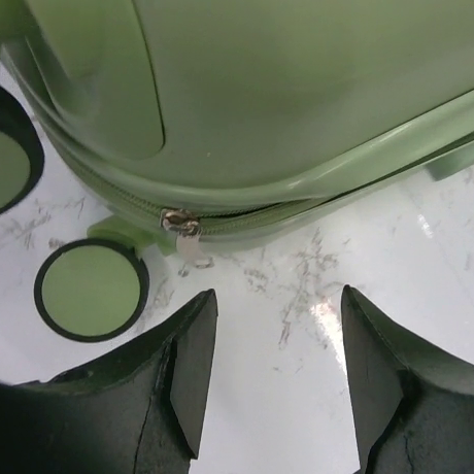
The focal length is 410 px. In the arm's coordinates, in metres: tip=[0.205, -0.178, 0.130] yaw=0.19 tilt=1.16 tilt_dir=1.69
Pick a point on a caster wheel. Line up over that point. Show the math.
Caster wheel: pixel (93, 282)
Where the gripper would land: (253, 327)
Error right in the picture ≈ -0.092 m
Error up in the picture ≈ 0.021 m
Picture right, in the arm's axes = (cos(yaw), sin(yaw)) = (cos(0.19), sin(0.19)) = (0.982, 0.189)
Picture up, in the arm's axes = (-sin(yaw), cos(yaw)) = (-0.189, 0.982)
Move = error right × picture right + error up × picture up = -0.092 × (0.982, 0.189) + 0.021 × (-0.189, 0.982) = (-0.094, 0.003) m
Target = tip + move = (0.205, -0.178) + (-0.094, 0.003) = (0.111, -0.175) m
Length of the move = √((-0.094)² + 0.003²) = 0.094 m
Lined up already (within 0.02 m)? 0.094 ≥ 0.02, so no
